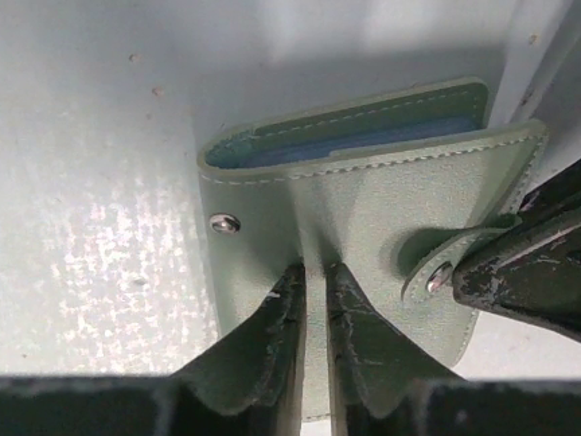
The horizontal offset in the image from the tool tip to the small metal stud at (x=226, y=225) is 2 centimeters left.
